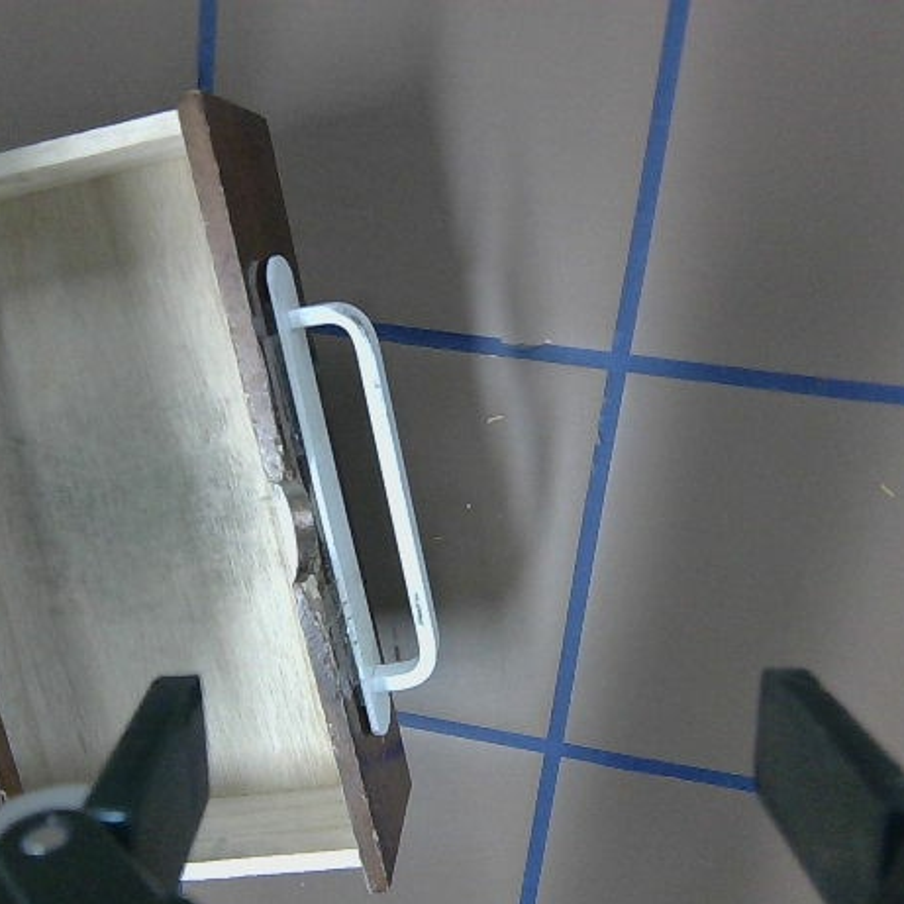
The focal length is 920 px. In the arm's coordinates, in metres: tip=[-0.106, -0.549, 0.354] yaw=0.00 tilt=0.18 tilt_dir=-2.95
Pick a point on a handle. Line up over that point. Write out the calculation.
Handle: at (383, 677)
Going straight down, the gripper lands at: (563, 387)
Error right in the image ≈ -0.064 m
Error up in the image ≈ -0.096 m
Image right, in the arm's axes = (cos(yaw), sin(yaw)) = (cos(0.00), sin(0.00)) = (1.000, 0.000)
Image up, in the arm's axes = (-sin(yaw), cos(yaw)) = (0.000, 1.000)
Move = error right × image right + error up × image up = -0.064 × (1.000, 0.000) + (-0.096) × (0.000, 1.000) = (-0.064, -0.096) m
Target = tip + move = (-0.106, -0.549) + (-0.064, -0.096) = (-0.170, -0.645) m
Distance to move = √((-0.064)² + (-0.096)²) = 0.115 m
Lined up before moving (within 0.02 m)? 0.115 ≥ 0.02, so no
